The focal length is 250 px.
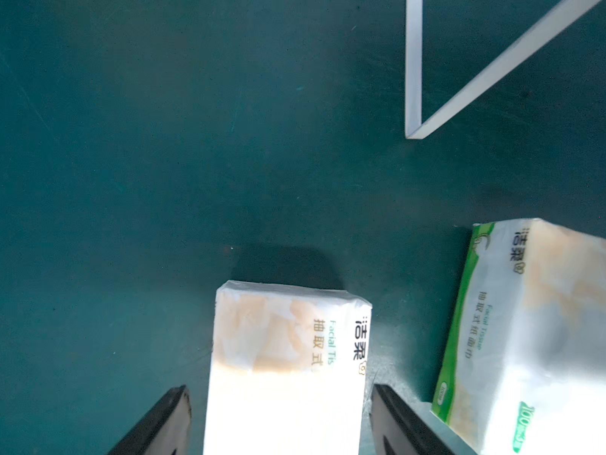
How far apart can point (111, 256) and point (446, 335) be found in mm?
250

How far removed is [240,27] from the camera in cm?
18.4

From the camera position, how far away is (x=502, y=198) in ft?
0.687

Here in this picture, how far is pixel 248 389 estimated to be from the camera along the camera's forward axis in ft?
0.419

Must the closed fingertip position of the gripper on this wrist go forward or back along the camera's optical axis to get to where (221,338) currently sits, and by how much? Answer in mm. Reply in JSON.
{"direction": "forward", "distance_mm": 36}

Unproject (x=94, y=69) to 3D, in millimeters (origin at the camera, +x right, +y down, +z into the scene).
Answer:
(-144, -102, 168)

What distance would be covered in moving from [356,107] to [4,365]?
0.300 m

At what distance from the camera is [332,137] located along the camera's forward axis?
0.627ft

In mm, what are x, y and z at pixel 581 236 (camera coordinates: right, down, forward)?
(152, 5, 154)

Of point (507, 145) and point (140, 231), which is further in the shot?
point (507, 145)

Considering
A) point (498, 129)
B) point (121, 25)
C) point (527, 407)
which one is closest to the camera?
point (527, 407)

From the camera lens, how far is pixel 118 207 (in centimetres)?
16.7

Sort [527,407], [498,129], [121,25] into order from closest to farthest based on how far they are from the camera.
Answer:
[527,407]
[121,25]
[498,129]

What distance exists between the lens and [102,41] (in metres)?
0.170

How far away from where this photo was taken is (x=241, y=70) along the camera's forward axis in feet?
0.601

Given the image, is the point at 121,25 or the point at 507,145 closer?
the point at 121,25

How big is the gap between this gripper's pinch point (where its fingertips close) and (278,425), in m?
0.057

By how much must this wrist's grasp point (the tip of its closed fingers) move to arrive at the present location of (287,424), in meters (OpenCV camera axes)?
(0.000, 0.043, 0.038)

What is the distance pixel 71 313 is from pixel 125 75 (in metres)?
0.159

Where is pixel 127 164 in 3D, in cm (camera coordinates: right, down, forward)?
(-12.3, -4.1, 16.9)

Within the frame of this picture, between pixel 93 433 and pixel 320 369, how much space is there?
171 mm

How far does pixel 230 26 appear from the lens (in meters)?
0.183

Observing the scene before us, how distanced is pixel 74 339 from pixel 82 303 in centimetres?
2.4

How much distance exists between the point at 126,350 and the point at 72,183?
0.115 m

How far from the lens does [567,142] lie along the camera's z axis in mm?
219

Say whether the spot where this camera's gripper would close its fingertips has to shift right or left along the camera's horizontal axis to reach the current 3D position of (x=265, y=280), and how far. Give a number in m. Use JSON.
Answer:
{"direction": "left", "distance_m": 0.019}

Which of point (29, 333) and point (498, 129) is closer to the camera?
point (29, 333)
